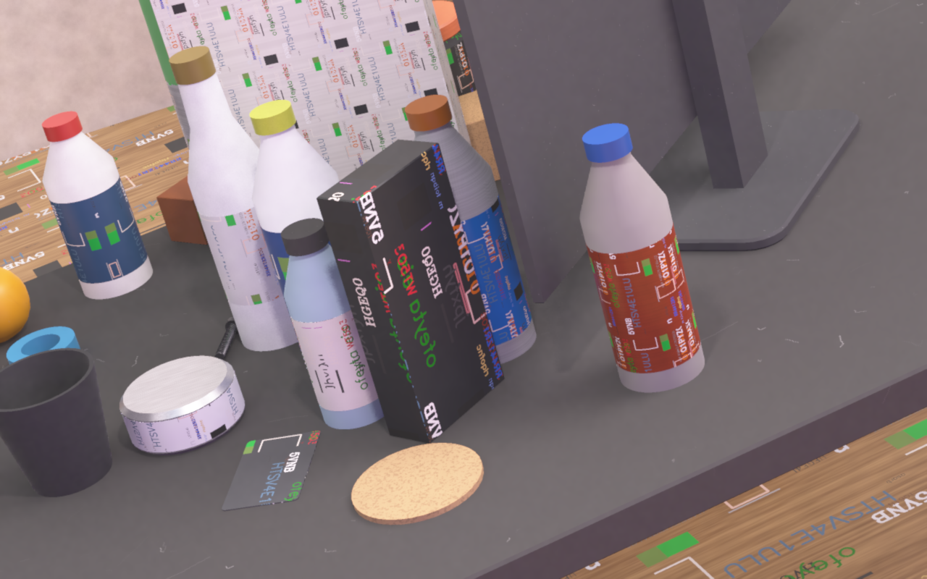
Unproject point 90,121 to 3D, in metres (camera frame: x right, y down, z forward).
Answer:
(-0.687, -0.310, 4.016)

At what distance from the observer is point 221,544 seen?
140.7 centimetres

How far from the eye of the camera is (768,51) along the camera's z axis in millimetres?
1913

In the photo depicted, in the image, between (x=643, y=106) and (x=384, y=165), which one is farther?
(x=643, y=106)

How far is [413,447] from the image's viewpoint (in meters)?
1.447

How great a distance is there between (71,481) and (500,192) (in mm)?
462

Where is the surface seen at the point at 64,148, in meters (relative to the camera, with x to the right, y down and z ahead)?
(-0.321, -0.113, 1.753)

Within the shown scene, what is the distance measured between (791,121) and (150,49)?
7.923 feet

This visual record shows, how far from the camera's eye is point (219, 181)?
157.6 centimetres

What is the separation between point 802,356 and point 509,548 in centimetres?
25.3

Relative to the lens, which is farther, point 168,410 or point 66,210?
point 66,210

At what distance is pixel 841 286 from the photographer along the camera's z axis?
1.504m

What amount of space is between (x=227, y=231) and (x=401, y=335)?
23.0cm

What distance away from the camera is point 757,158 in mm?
1681

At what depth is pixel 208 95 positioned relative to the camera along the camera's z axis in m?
1.563

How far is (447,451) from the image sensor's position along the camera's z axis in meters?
1.432

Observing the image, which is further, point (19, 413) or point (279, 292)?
point (279, 292)
